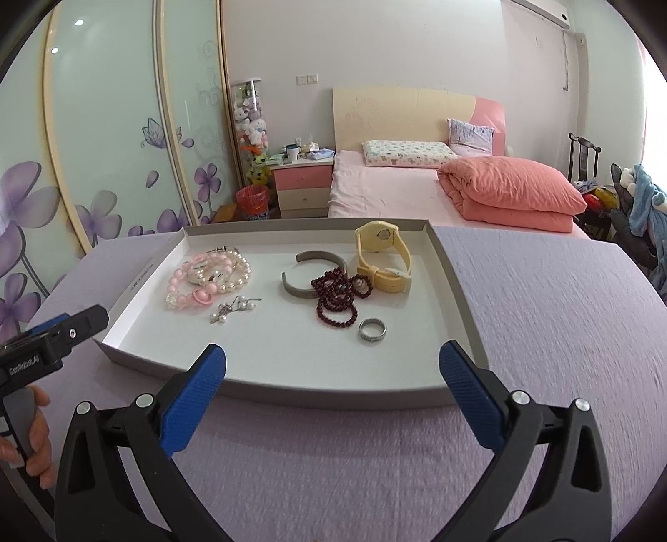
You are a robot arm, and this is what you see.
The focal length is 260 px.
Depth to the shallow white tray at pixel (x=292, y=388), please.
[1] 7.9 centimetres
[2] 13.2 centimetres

2

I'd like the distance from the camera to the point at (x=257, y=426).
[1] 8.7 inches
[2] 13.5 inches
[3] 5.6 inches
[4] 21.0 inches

3

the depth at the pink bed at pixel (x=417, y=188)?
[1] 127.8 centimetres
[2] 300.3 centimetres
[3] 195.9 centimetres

1

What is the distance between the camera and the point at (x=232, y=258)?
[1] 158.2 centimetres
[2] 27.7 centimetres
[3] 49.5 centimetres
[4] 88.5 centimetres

2

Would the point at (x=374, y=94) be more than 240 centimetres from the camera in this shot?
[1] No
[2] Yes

1

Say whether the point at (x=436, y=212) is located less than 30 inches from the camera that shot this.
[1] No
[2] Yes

1

